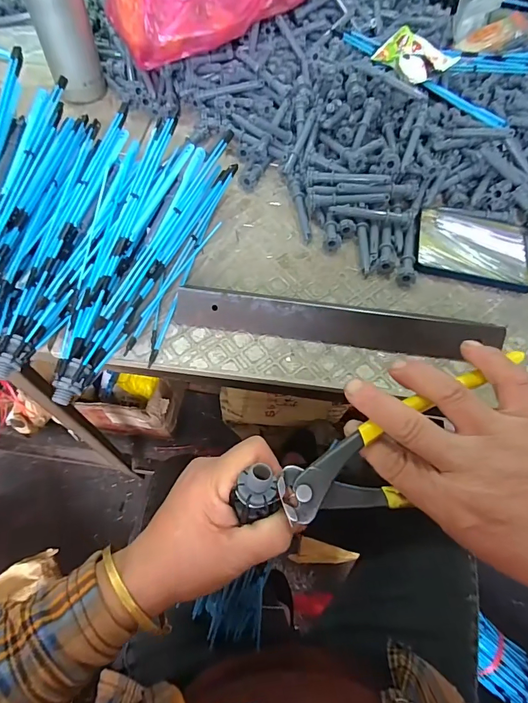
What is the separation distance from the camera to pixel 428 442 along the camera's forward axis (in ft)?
0.681

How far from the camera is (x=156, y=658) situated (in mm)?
411

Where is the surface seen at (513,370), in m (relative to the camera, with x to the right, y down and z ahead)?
(0.135, 0.010, 0.214)

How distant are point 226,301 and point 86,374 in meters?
0.141

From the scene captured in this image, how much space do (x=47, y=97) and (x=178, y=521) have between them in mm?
434

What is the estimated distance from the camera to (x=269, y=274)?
42.9 centimetres

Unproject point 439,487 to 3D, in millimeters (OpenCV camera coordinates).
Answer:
(91, 71, 205)

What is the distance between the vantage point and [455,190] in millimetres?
483

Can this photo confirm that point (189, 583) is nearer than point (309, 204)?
Yes

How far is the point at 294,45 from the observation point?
1.802ft

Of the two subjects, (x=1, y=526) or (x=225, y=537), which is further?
(x=1, y=526)

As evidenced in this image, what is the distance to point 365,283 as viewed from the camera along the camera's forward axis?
1.411 feet

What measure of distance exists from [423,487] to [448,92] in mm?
532

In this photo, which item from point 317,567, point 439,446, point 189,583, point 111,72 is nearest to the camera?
point 439,446

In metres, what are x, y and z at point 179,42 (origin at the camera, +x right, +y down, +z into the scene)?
(-0.111, -0.407, 0.519)

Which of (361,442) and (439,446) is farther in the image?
(361,442)

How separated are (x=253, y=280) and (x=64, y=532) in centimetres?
92.7

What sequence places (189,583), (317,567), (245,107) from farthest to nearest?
(317,567) → (245,107) → (189,583)

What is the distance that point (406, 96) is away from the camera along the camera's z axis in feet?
1.663

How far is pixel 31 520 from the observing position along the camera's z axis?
0.985 meters

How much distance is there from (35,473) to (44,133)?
35.89 inches

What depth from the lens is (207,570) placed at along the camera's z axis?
223 mm

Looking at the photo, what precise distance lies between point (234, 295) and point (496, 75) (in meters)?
0.481
